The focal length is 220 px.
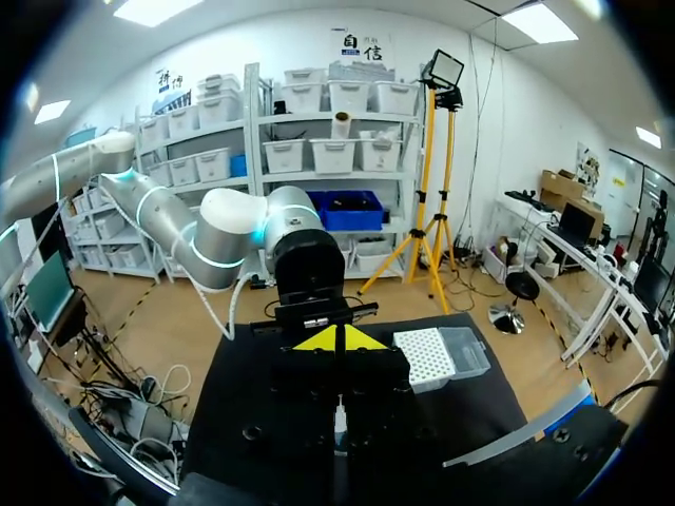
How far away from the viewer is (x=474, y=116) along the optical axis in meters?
1.68

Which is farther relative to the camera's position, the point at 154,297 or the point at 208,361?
the point at 154,297

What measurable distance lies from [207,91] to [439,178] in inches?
86.39

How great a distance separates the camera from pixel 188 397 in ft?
2.81

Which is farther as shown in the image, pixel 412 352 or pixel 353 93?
pixel 353 93

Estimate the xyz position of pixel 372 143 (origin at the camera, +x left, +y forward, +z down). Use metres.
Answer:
(-0.202, 1.346, -0.677)

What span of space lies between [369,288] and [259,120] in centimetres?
157.4

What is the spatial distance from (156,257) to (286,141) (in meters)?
1.98

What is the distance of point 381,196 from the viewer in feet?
6.85

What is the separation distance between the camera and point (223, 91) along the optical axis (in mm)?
1162

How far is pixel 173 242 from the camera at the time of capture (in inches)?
12.10

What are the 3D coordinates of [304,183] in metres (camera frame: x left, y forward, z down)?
(0.354, 2.015, -0.591)

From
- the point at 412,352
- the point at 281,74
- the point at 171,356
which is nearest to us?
the point at 412,352

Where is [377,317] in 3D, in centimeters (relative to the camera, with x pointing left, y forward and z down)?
(-26.3, 160.5, 53.3)

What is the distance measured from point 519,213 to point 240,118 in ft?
8.32

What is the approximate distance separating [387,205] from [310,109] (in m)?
1.16

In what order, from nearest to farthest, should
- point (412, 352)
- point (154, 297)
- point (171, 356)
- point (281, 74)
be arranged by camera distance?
point (412, 352)
point (171, 356)
point (281, 74)
point (154, 297)

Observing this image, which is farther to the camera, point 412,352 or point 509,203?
point 509,203

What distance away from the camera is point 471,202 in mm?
2144

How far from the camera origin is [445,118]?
67.21 inches

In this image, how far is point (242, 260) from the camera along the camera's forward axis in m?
0.34

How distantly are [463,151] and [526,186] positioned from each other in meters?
1.14

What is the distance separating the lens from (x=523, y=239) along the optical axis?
208.0cm
